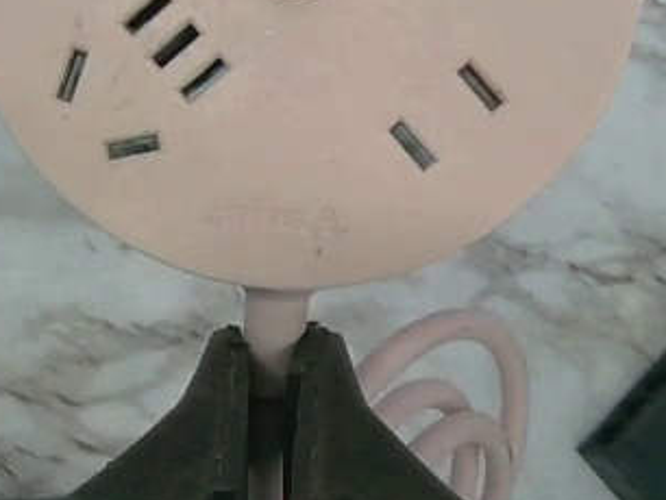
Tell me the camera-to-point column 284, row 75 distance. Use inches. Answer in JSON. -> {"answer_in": 4.8}
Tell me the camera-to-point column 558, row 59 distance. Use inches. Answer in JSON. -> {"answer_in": 4.8}
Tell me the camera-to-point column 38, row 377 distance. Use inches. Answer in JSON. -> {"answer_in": 11.7}
